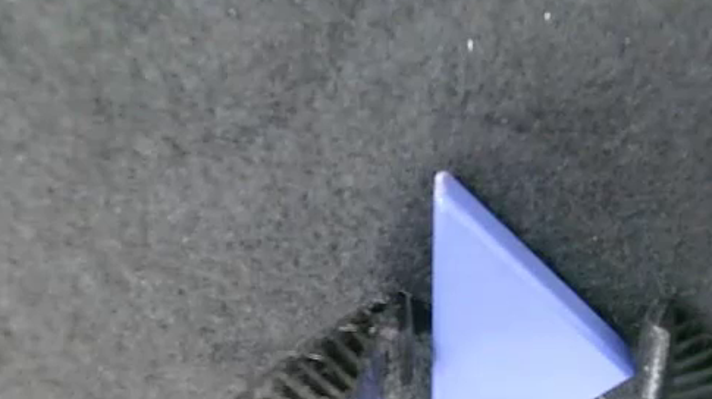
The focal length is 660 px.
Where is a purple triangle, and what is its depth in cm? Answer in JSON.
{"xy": [526, 354], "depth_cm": 11.4}
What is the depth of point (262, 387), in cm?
9.8
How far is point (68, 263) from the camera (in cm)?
11.8
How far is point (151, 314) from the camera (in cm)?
12.3
